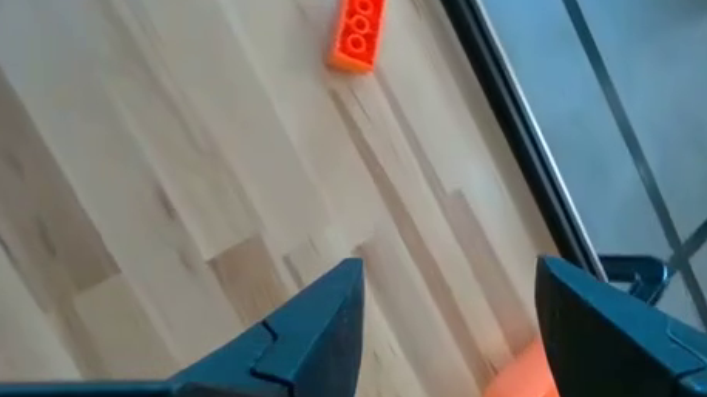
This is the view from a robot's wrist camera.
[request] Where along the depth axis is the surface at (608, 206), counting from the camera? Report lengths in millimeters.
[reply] 1753 mm
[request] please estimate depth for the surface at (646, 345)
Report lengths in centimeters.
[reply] 6.3 cm
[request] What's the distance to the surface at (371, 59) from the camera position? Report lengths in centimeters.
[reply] 38.5 cm
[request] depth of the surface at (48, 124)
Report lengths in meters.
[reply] 0.314 m
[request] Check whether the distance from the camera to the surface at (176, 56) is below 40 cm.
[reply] Yes
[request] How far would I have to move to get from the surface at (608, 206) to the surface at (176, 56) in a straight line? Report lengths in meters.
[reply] 1.764 m
